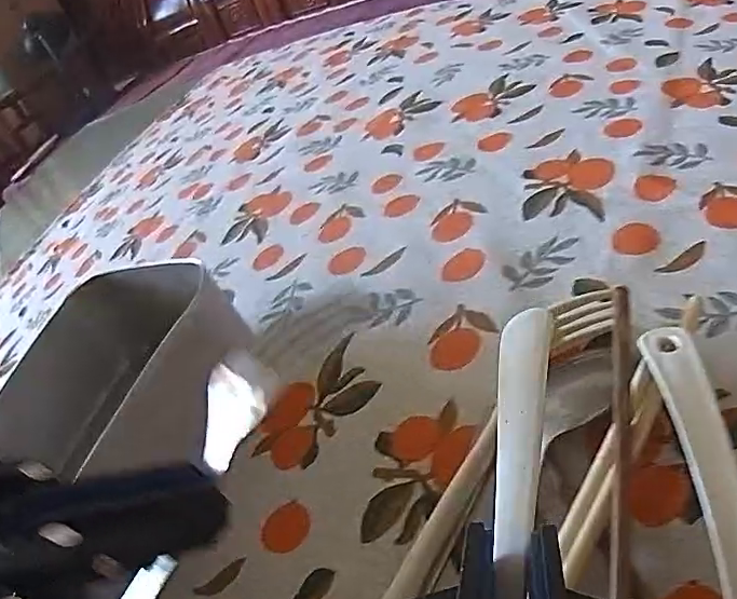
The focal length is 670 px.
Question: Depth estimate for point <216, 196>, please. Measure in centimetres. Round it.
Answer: 49 centimetres

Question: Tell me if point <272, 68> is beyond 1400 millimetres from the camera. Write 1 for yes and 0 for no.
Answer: 0

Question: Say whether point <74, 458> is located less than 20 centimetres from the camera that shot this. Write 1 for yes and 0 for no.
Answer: 0

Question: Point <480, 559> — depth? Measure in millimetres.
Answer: 104 millimetres

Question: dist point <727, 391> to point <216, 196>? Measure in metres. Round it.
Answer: 0.39 metres

